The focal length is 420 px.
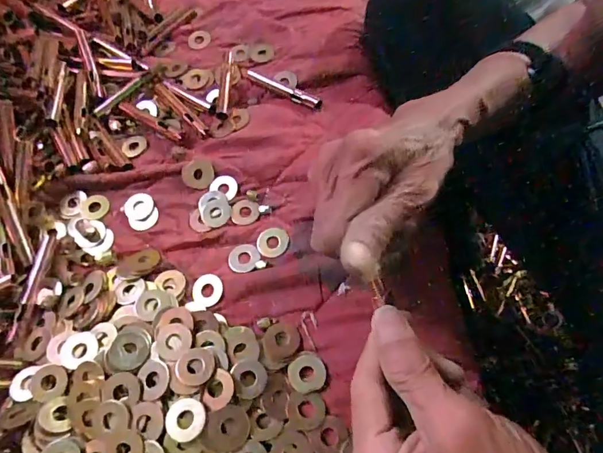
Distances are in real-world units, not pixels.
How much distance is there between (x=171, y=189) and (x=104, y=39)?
21.7 centimetres

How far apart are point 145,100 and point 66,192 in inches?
4.56

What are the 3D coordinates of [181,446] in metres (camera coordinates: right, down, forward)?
(-0.072, 0.133, 0.255)

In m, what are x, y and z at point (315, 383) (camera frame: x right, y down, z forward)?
(0.009, 0.104, 0.279)

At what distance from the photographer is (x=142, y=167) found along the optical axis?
37.6cm

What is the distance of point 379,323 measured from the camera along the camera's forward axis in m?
0.217

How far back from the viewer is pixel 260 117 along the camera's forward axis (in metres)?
0.391

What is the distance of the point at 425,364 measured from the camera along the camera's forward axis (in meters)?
0.202

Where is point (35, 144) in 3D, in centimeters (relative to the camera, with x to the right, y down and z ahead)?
(-24.1, -7.5, 38.2)

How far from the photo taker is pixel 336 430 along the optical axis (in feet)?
0.880

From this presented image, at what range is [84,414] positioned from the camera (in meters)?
0.269

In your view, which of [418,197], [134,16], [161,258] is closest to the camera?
[418,197]

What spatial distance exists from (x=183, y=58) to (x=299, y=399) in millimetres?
362

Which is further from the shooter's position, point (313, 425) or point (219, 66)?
point (219, 66)

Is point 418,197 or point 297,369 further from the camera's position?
point 297,369

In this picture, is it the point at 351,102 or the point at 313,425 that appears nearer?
the point at 313,425

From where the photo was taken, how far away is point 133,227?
353mm

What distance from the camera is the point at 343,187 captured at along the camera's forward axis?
9.02 inches

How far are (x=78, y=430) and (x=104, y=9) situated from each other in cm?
44.0

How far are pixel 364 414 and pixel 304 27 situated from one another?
1.295ft

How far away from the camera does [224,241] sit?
341mm

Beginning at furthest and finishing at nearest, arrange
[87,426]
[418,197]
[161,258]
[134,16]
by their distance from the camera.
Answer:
[134,16]
[161,258]
[87,426]
[418,197]

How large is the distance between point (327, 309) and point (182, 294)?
11.0 centimetres
